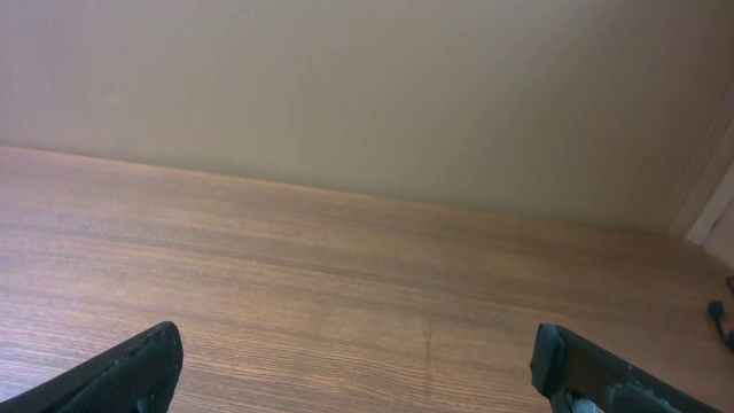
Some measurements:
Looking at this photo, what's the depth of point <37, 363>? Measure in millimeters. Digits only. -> 282
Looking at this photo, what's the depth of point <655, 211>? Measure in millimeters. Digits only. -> 632
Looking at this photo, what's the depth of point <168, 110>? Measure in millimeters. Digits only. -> 615
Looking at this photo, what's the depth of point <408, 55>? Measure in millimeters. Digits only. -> 552
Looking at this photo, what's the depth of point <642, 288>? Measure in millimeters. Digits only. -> 477
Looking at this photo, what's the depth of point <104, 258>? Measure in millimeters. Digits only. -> 401
